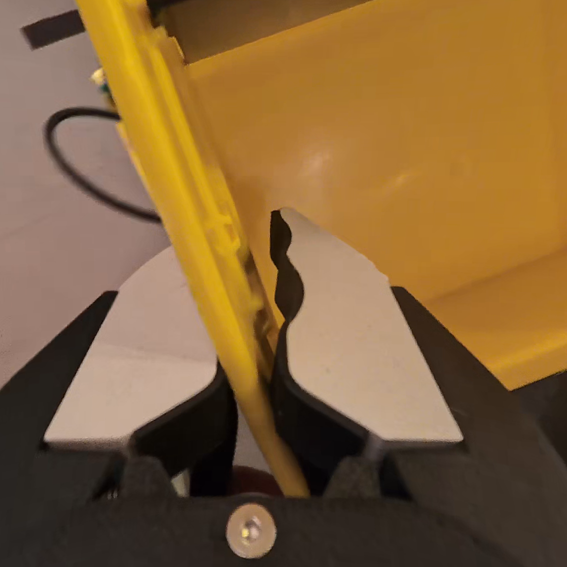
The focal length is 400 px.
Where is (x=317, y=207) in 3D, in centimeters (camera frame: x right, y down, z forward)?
(1.3, -3.3, 16.6)

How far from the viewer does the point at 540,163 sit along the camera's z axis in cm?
18.2

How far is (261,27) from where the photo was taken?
12.5cm

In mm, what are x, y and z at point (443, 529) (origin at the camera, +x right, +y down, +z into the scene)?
(19, 29, 54)

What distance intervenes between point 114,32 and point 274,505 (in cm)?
6.9

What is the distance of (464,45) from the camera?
0.519 feet

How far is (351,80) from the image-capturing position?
0.504ft

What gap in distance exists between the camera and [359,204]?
0.558 ft

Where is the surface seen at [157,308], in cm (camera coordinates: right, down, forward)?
(-2.8, 0.5, 8.7)

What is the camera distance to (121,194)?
1.324 ft

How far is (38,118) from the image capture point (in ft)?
1.408

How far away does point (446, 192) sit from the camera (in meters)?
0.177

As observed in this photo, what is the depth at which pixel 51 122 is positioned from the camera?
1.396 ft

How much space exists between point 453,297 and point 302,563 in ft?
0.519

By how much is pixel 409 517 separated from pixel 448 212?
0.151 meters
